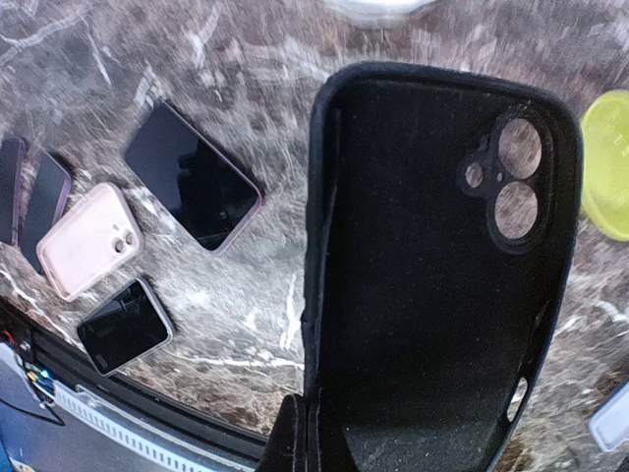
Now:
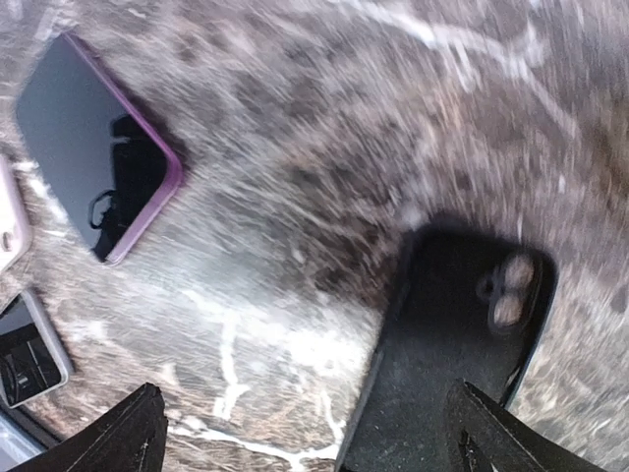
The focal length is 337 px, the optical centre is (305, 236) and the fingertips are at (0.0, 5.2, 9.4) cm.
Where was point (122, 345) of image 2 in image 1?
[216, 306]
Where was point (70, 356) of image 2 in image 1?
[173, 320]
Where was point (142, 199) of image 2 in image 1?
[240, 212]
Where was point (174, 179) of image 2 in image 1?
[259, 202]
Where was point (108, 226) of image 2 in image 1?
[215, 229]
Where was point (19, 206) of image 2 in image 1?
[132, 219]
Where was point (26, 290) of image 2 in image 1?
[138, 277]
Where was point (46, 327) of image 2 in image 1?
[155, 302]
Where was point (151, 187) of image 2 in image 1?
[246, 205]
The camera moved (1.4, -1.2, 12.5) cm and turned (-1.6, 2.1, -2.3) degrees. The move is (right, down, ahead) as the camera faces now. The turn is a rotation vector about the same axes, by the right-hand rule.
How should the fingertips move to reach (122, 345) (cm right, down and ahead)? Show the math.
Same point in image 1: (216, 306)
Lens distortion: too large to triangulate
Depth by eye ~ 17.0 cm
Right of the camera ~ -10.7 cm
Down from the camera ~ 6.3 cm
From the fingertips = (right, down, depth) - fingertips = (-10.7, 6.3, 17.0) - (0.0, 5.2, 9.4) = (-10.7, 1.1, 7.6) cm
Would the fingertips close on that exact spot? no
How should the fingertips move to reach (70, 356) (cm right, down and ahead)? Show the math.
Same point in image 1: (173, 320)
Lens distortion: too large to triangulate
Depth by eye ~ 18.1 cm
Right of the camera ~ -16.0 cm
Down from the camera ~ 8.1 cm
From the fingertips = (right, down, depth) - fingertips = (-16.0, 8.1, 18.1) - (0.0, 5.2, 9.4) = (-16.0, 2.9, 8.7) cm
Would the fingertips close on that exact spot? no
